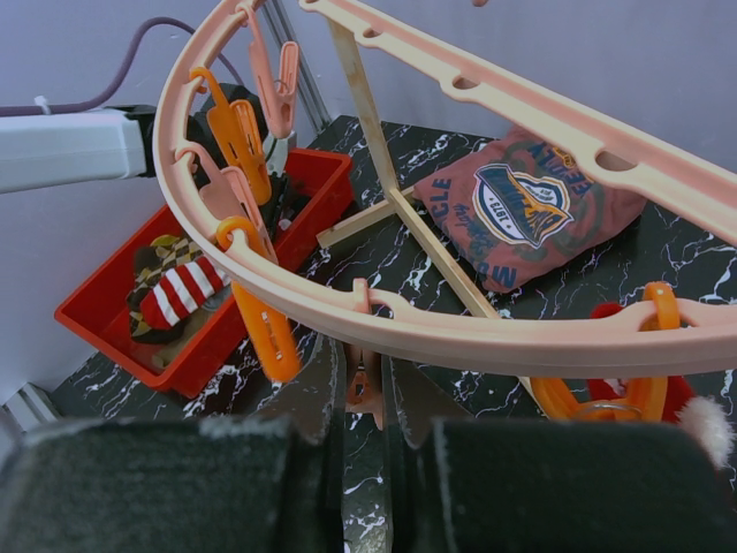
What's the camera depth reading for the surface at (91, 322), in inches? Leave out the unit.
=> 28.0
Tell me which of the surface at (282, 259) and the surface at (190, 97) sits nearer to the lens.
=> surface at (190, 97)
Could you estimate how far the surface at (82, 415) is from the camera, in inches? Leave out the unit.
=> 25.2
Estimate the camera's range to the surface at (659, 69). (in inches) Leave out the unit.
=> 21.0
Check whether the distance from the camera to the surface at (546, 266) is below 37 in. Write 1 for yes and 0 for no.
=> 1
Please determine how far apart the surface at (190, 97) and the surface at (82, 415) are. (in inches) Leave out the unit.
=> 23.9
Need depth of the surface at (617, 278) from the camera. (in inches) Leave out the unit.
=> 21.0
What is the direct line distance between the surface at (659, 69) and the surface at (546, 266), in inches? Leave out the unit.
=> 10.7
